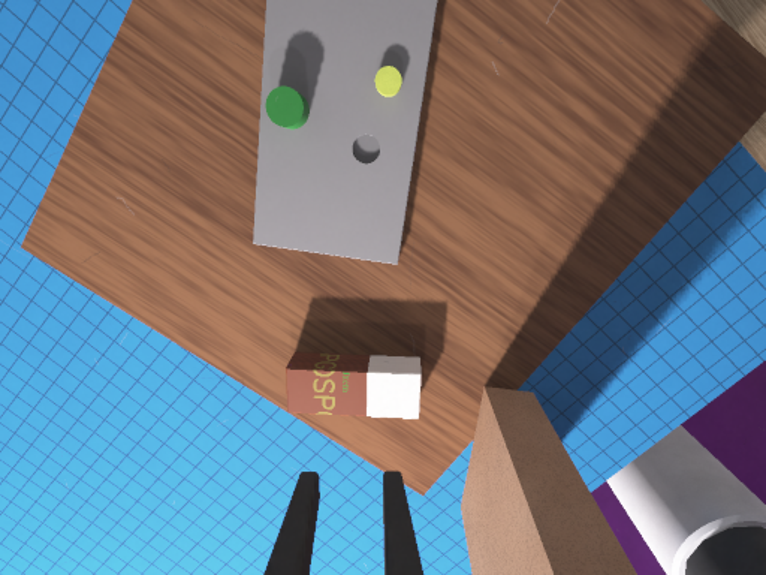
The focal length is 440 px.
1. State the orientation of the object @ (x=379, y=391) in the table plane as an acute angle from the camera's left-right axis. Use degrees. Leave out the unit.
2
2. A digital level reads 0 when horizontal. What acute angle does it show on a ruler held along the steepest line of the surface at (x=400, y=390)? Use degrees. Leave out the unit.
0
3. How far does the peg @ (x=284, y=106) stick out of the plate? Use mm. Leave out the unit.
16
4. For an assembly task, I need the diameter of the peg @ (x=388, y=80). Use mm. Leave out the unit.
14
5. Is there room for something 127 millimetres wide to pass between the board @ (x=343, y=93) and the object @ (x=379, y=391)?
nope
